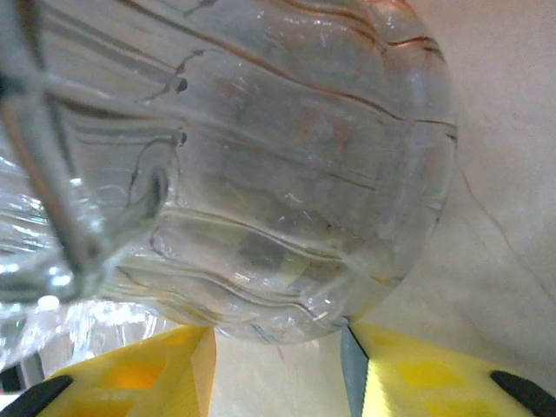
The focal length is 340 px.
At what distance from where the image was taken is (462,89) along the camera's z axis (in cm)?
8.9

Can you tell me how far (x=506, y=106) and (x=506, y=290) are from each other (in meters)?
0.04

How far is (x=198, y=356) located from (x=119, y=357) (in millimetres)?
16

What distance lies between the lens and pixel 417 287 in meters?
0.09

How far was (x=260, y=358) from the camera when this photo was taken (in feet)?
0.39

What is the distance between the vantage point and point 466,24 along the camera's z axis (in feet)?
0.30

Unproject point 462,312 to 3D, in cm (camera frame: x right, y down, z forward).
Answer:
(4.6, 2.5, 8.3)

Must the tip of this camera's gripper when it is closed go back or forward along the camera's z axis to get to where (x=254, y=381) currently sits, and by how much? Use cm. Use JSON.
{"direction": "forward", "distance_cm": 2.7}

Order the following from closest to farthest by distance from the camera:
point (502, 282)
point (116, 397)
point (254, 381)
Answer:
1. point (116, 397)
2. point (502, 282)
3. point (254, 381)

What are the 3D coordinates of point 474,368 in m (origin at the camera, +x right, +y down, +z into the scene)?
(0.038, 0.030, 0.064)

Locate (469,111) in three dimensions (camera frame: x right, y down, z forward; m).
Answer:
(0.051, -0.025, 0.087)

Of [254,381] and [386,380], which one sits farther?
[254,381]

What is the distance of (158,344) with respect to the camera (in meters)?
0.08

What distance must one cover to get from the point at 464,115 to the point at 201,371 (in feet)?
0.30

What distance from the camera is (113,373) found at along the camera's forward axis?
6.7 centimetres

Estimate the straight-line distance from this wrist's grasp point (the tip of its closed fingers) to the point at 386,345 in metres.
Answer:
0.03

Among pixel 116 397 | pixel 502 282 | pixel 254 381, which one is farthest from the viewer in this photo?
pixel 254 381

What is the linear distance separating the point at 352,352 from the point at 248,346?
0.05 m

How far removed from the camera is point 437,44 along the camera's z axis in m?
0.10

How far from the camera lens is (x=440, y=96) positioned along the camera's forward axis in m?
0.09

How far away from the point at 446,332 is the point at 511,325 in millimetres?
14

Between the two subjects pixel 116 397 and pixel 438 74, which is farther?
pixel 438 74

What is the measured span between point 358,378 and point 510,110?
7.3cm

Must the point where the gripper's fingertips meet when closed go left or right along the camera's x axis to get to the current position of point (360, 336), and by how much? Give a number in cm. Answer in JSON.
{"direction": "right", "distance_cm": 1.9}

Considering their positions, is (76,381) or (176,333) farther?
(176,333)

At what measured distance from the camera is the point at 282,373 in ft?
0.37

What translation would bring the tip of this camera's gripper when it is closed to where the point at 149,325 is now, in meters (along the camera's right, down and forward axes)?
(-0.062, 0.021, 0.073)
